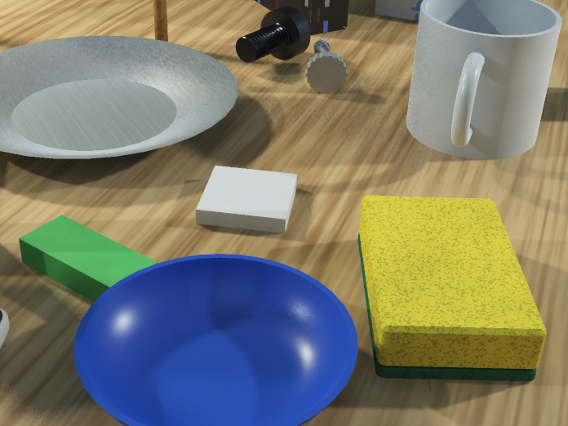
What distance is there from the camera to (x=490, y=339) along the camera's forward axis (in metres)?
0.347

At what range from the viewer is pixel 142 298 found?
37.2cm

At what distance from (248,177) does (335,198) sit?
0.166ft

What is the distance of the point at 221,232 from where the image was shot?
1.467 feet

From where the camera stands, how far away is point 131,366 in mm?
352

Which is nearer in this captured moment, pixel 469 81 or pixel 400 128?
pixel 469 81

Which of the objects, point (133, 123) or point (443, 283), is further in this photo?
point (133, 123)

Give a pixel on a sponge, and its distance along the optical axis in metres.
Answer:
(445, 291), 0.365 metres

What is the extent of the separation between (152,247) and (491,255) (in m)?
0.168

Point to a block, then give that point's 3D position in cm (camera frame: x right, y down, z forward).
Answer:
(79, 257), at (-9.6, 2.1, 40.0)

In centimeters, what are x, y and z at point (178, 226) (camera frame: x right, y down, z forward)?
(-5.6, 0.7, 45.0)

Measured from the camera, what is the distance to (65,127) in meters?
0.531

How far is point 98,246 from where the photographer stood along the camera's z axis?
0.407 metres

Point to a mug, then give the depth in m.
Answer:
[497, 64], 0.490 m

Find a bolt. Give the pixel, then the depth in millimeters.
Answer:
(276, 37), 621 millimeters

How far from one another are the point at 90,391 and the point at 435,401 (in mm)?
138

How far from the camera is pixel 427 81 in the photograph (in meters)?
0.519

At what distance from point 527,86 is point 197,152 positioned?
0.202 meters

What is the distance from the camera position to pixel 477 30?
0.564m

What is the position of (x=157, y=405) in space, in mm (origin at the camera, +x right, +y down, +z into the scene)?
(-50, 76, 336)
